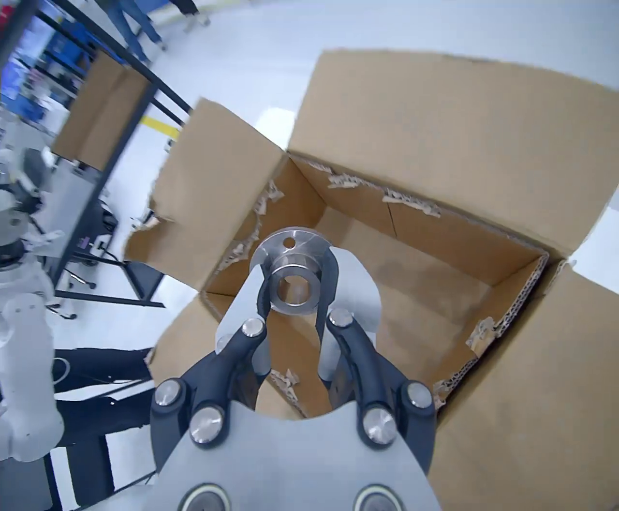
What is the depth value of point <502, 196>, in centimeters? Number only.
17.8

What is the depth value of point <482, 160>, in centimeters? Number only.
18.7

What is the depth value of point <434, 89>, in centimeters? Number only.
20.9

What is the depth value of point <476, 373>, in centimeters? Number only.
18.4

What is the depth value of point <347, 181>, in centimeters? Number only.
27.8

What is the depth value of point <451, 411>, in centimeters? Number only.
17.6

